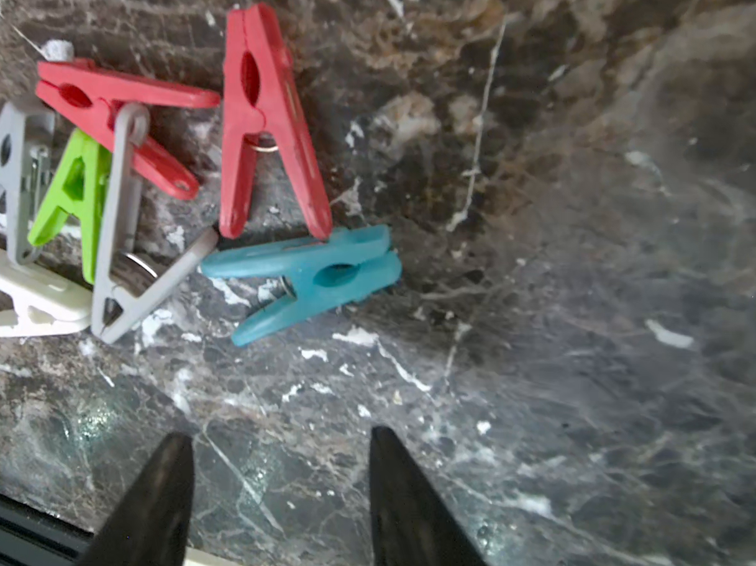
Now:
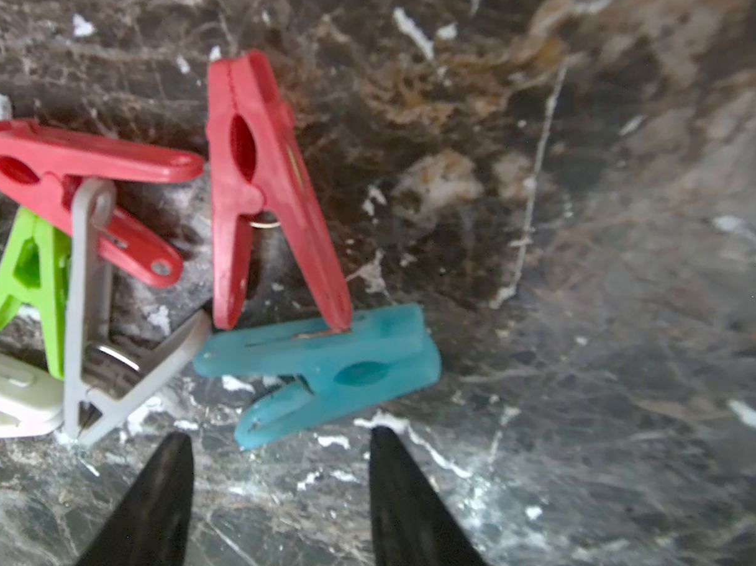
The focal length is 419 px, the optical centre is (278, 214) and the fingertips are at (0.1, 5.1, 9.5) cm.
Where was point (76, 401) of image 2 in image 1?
[102, 299]
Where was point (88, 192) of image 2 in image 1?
[129, 112]
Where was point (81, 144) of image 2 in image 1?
[126, 77]
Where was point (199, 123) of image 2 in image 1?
[219, 66]
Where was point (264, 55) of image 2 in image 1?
[272, 9]
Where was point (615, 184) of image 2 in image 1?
[545, 122]
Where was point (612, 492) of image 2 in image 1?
[550, 407]
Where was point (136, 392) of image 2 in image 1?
[152, 290]
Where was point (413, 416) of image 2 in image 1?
[382, 330]
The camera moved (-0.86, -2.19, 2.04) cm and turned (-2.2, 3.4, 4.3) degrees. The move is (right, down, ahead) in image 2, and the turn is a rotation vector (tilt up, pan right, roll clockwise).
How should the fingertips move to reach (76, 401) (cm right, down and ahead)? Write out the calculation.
Same point in image 1: (102, 299)
Lens distortion: small
Corrected for the turn = (102, 299) rotated by (2.2, -3.4, -4.3) degrees = (80, 299)
Parallax in y = 299 − 401 = -102 px
Pixels from centre = 299 − 214 = 85 px
Depth = (focal length × move down − pixels from centre × move ahead) / parallax = (419 × (-2.19) − 85 × 2.04) / (-102) = (-917.61 − 173.4) / (-102) = -1091.01 / (-102) = 10.7 cm
Right of the camera ≈ -5.2 cm
Down from the camera ≈ 4.5 cm
Offset = (right, down, depth) − fingertips = (-5.2, 4.5, 10.7) − (0.1, 5.1, 9.5) = (-5.3, -0.6, 1.2) cm
Between the fingers? no
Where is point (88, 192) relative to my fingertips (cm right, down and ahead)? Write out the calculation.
Same point in image 1: (129, 112)
Lens distortion: small
Corrected for the turn = (129, 112) rotated by (2.2, -3.4, -4.3) degrees = (91, 105)
Parallax in y = 105 − 192 = -87 px
Pixels from centre = 105 − 214 = -109 px
Depth = (focal length × move down − pixels from centre × move ahead) / parallax = (419 × (-2.19) − (-109) × 2.04) / (-87) = (-917.61 − (-222.36)) / (-87) = -695.25 / (-87) = 8.0 cm
Right of the camera = (x − centre x) × depth / focal length = (88 − 278) × 8.0 / 419 = -3.6 cm
Down from the camera = (y − centre y) × depth / focal length = (192 − 214) × 8.0 / 419 = -0.4 cm
Offset = (right, down, depth) − fingertips = (-3.6, -0.4, 8.0) − (0.1, 5.1, 9.5) = (-3.7, -5.5, -1.5) cm
Between the fingers? no
